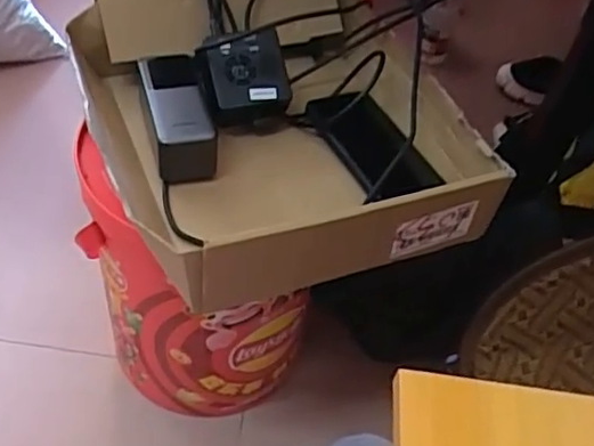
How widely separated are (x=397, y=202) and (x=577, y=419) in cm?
22.4

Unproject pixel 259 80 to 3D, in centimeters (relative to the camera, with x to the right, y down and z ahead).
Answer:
(-3.6, -13.7, 64.9)

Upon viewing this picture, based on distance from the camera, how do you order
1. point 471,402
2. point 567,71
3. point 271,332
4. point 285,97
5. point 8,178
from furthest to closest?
1. point 8,178
2. point 271,332
3. point 285,97
4. point 567,71
5. point 471,402

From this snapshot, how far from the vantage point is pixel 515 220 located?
0.69 metres

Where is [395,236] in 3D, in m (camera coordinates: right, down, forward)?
(0.079, 0.011, 0.558)

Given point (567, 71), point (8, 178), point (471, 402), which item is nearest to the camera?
point (471, 402)

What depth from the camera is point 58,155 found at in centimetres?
126.3

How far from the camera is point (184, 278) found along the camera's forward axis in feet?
1.62

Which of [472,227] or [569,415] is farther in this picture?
[472,227]

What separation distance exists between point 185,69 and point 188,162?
0.13m

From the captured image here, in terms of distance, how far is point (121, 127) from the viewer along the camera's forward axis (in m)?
0.62

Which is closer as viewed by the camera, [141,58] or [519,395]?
[519,395]

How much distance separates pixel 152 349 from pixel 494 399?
0.48m

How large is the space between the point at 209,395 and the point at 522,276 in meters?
0.38

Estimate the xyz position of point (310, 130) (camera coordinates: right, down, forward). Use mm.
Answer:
(13, -91, 672)

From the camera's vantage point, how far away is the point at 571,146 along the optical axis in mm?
610

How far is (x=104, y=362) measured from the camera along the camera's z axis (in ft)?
2.87

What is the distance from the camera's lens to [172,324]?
26.76 inches

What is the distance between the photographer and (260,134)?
67.6cm

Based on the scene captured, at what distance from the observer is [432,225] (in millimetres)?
568

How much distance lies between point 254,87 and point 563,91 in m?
0.27

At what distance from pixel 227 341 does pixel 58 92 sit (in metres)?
0.75

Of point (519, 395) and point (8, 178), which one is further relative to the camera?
point (8, 178)
